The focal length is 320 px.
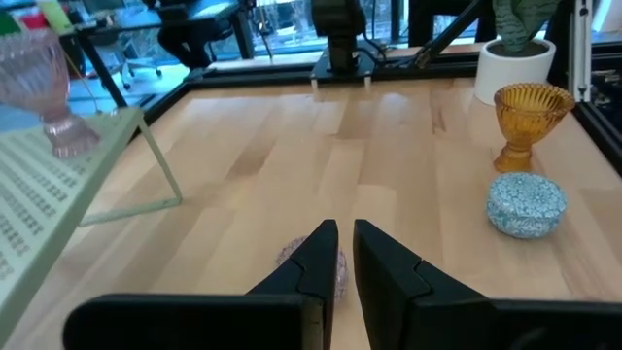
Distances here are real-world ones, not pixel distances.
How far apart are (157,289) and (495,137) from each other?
46.1 centimetres

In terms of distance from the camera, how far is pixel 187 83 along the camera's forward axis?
2.440ft

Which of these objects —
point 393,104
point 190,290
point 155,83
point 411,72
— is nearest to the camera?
point 190,290

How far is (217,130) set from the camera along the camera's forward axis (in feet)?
1.88

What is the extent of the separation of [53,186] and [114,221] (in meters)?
0.19

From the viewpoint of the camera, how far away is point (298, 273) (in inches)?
2.62

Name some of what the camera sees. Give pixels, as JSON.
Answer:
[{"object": "mauve patterned holder", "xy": [341, 276]}]

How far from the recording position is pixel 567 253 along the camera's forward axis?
286mm

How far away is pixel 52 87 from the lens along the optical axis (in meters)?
0.25

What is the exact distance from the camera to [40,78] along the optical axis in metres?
0.24

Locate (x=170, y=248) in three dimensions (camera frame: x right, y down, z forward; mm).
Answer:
(-166, 81, 362)

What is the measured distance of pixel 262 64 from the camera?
76.1cm

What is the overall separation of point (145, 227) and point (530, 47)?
601 millimetres

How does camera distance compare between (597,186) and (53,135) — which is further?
(597,186)

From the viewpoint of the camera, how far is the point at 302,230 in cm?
35.6

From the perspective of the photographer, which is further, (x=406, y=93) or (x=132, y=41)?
(x=132, y=41)

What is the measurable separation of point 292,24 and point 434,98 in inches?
115.40

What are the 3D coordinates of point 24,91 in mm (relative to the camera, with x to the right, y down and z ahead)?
(-220, -66, 237)
